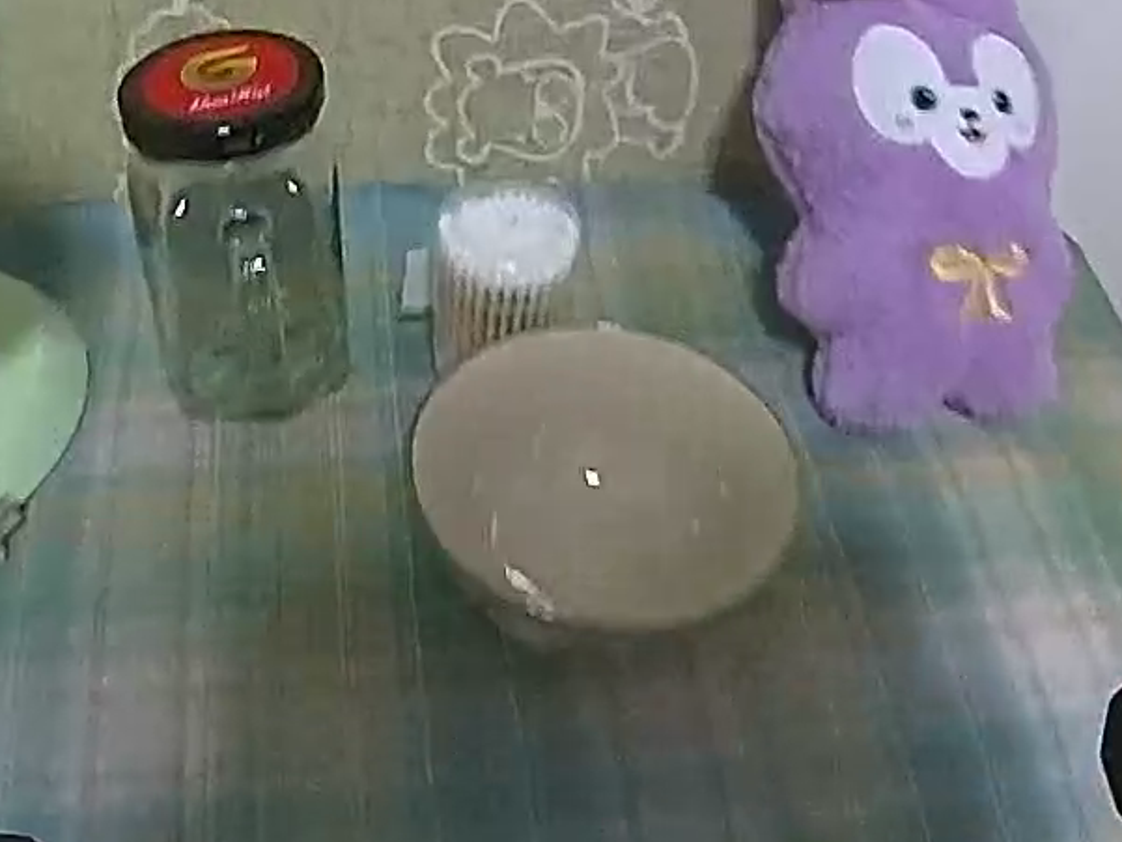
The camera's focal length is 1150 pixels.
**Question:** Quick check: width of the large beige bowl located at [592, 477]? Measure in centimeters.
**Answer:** Roughly 12.3 cm.

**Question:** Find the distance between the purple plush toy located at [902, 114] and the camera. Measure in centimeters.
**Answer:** I'd say 40.5 cm.

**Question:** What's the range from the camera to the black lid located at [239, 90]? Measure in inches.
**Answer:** 14.1 in.

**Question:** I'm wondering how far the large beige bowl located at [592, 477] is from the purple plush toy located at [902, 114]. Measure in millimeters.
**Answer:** About 192 mm apart.

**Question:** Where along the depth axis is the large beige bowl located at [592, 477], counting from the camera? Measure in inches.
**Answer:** 15.8 in.

